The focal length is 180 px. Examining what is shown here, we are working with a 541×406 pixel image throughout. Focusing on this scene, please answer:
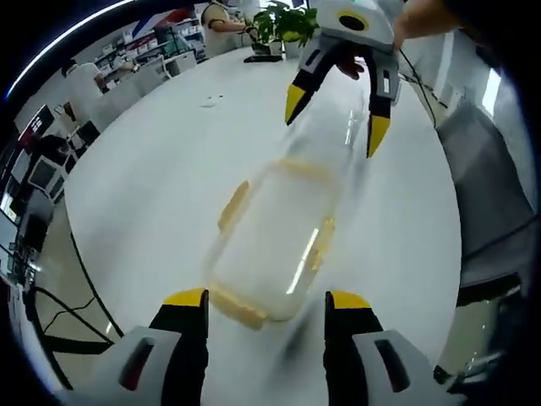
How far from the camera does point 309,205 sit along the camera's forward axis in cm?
20.8

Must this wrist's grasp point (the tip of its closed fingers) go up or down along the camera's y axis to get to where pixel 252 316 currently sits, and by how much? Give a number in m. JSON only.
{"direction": "down", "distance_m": 0.053}

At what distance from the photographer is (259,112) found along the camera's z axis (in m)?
0.33

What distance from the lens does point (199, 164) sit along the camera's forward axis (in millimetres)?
262

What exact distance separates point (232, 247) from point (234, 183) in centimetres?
8.7

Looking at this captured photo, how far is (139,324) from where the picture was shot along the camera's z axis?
0.14 m

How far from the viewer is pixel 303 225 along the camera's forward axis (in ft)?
0.64

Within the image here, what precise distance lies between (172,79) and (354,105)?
0.90 metres

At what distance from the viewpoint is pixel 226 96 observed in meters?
0.39

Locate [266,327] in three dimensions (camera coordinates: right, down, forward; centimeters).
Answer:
(-0.1, 11.3, 14.5)

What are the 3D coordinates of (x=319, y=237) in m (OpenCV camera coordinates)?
(0.055, 0.030, 0.187)

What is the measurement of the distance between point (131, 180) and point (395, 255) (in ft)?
1.44

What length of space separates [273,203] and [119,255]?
0.24 metres

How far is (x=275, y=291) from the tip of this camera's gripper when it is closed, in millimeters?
50

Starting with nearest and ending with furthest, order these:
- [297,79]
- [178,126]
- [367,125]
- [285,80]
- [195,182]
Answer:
[297,79] → [195,182] → [367,125] → [178,126] → [285,80]

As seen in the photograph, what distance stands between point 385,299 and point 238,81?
2.040ft

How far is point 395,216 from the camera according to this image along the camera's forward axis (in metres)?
0.19

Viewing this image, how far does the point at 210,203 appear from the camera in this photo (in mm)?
222

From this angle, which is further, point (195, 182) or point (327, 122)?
point (327, 122)

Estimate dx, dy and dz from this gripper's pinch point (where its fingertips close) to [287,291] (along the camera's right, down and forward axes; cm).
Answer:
(2.2, 2.9, 3.8)

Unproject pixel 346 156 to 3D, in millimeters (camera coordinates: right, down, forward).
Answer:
(118, -81, 245)

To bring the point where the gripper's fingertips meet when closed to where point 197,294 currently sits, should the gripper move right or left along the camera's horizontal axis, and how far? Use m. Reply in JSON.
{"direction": "left", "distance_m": 0.040}

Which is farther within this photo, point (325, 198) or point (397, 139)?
point (397, 139)

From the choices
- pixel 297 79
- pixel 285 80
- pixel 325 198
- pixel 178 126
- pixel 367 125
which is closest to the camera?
pixel 297 79

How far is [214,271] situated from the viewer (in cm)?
17.8

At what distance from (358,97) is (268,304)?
1.607 ft

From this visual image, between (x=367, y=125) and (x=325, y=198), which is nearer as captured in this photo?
(x=325, y=198)
